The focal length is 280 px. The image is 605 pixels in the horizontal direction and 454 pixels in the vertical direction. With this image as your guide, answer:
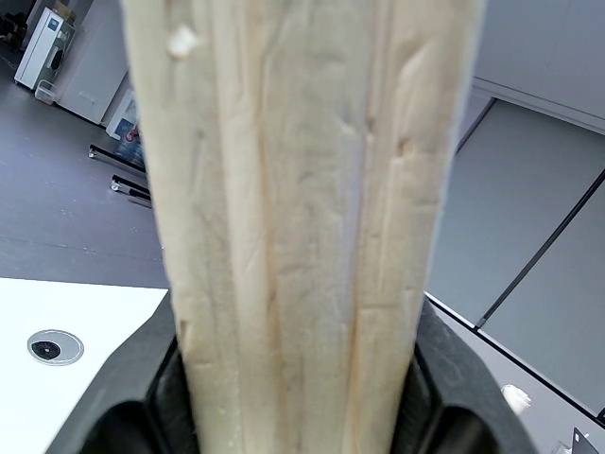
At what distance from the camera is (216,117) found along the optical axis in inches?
1.78

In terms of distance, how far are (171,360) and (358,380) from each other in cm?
3.9

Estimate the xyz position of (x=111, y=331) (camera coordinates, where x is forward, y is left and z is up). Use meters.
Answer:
(0.419, 0.278, -0.122)

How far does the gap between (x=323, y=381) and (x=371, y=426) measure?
1.6 centimetres

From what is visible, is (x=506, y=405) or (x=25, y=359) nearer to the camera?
(x=506, y=405)

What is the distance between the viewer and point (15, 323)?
0.34 m

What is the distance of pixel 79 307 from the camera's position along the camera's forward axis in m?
0.42

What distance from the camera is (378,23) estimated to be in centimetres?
4.1

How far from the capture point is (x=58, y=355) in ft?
1.11

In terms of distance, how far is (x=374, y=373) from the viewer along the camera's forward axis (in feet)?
0.20

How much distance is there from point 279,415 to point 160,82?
0.07m

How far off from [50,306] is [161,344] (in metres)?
0.46

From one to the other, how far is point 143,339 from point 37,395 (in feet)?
1.15

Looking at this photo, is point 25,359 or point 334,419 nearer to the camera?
point 334,419

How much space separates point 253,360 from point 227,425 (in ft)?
0.06

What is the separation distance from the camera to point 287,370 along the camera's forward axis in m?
0.06

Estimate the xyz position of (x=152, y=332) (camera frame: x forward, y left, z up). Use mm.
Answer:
(65, 34, -19)

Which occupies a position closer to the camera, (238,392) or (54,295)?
(238,392)

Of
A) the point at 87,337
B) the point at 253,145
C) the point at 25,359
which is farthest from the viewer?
the point at 87,337

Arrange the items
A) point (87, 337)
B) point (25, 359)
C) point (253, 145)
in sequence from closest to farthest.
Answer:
point (253, 145)
point (25, 359)
point (87, 337)

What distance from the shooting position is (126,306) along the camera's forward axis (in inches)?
18.90

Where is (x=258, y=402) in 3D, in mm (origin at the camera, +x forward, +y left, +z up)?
(64, 10, -34)

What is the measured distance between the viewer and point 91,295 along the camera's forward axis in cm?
45.4
